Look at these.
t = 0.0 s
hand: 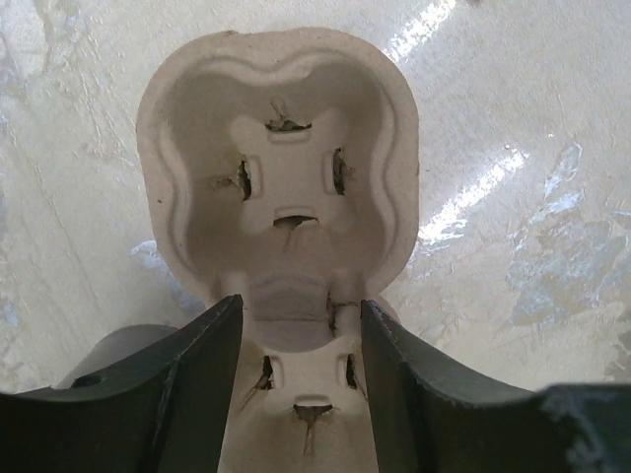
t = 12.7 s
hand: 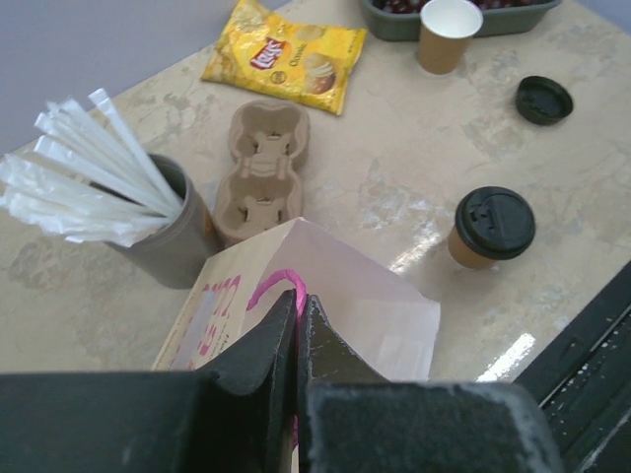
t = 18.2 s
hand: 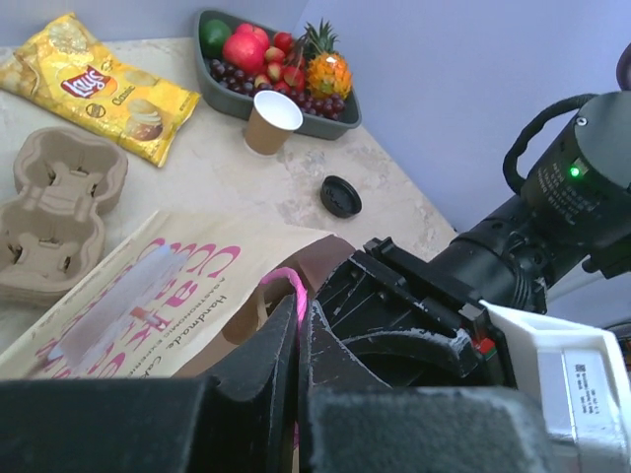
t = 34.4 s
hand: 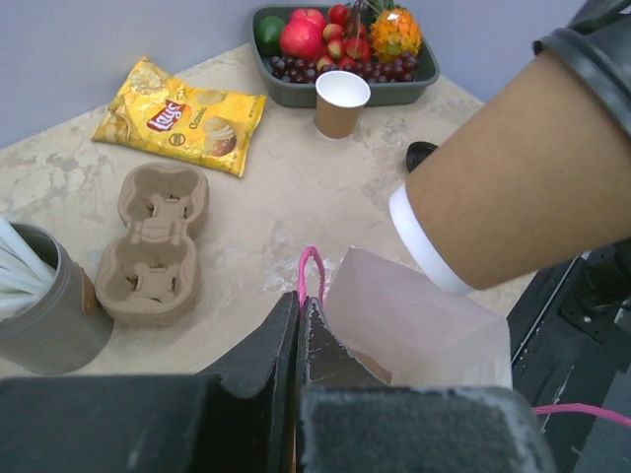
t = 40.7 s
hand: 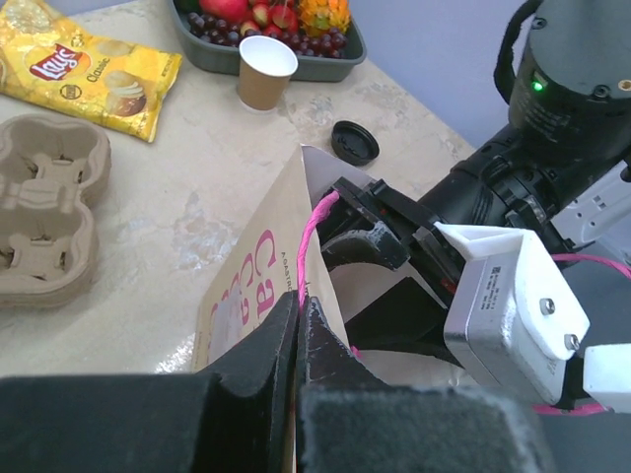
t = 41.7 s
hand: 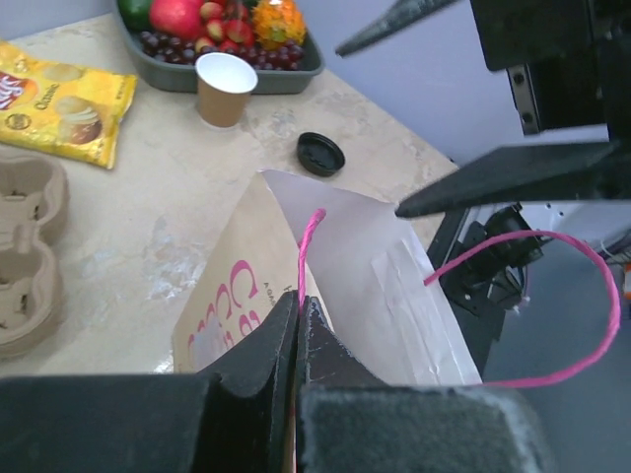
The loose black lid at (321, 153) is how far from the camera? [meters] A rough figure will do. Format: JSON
{"result_m": 0.68}
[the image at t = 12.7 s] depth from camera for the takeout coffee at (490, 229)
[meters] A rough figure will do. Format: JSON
{"result_m": 0.42}
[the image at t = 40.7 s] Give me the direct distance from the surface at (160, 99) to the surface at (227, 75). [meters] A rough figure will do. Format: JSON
{"result_m": 0.15}
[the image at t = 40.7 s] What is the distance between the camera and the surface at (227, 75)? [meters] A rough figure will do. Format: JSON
{"result_m": 0.65}
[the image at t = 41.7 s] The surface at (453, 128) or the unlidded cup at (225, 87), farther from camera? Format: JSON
{"result": "surface at (453, 128)"}
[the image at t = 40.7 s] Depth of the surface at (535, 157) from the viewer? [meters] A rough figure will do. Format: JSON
{"result_m": 0.19}
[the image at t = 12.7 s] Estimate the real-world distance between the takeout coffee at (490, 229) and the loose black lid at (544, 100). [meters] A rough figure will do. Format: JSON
{"result_m": 0.33}
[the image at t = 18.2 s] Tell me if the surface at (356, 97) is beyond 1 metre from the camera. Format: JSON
{"result": false}
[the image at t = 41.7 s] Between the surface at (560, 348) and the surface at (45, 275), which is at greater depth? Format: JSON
{"result": "surface at (560, 348)"}
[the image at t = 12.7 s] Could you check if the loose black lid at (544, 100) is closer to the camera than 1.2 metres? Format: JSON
{"result": true}
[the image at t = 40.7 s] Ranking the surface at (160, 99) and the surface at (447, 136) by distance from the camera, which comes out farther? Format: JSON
{"result": "surface at (447, 136)"}
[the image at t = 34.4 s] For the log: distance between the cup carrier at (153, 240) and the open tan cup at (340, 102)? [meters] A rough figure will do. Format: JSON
{"result_m": 0.36}
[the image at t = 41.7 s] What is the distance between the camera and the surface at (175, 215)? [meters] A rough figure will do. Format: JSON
{"result_m": 0.52}
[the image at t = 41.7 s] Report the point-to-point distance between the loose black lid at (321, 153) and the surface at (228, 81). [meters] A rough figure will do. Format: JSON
{"result_m": 0.20}
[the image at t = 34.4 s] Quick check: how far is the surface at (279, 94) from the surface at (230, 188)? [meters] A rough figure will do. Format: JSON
{"result_m": 0.21}
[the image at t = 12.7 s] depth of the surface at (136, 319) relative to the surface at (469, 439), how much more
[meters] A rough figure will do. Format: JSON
{"result_m": 0.45}
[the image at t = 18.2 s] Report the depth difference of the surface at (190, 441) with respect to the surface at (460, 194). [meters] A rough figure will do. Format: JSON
{"result_m": -0.88}
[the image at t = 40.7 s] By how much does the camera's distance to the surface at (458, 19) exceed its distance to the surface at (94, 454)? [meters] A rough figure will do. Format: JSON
{"result_m": 0.71}
